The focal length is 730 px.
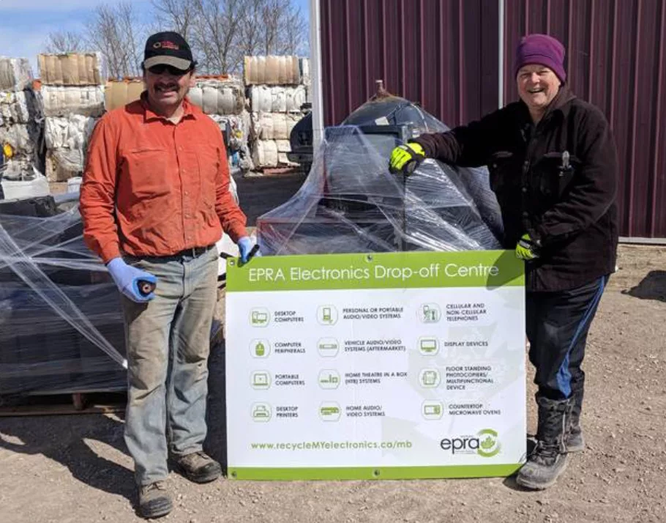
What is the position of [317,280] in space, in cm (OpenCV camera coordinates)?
(-7, 9, 329)

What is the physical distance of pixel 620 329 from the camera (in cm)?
531

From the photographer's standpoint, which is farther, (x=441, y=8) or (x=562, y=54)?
(x=441, y=8)

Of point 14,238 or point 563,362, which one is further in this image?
point 14,238

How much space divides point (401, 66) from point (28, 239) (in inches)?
205

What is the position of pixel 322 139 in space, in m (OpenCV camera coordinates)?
(-0.07, -0.80, 4.74)

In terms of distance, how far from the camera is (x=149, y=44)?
2.95 metres

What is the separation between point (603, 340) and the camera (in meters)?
5.11

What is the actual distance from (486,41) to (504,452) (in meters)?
5.75

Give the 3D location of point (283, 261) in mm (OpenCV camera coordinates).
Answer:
(-224, -2, 3291)

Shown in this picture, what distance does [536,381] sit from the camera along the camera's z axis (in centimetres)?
332

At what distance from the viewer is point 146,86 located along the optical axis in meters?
2.99

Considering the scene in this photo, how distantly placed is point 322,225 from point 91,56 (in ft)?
55.4

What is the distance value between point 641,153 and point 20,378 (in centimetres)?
633

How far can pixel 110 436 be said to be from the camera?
3.94m

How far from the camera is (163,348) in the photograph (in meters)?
3.12

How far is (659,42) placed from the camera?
24.1ft

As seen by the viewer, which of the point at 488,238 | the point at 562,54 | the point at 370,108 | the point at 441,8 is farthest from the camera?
the point at 441,8

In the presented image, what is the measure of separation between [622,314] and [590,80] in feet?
10.1

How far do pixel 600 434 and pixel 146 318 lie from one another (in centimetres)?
236

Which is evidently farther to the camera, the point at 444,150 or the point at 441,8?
the point at 441,8

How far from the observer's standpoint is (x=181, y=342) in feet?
10.8

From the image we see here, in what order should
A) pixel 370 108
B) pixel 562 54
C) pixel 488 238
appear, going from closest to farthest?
pixel 562 54, pixel 488 238, pixel 370 108
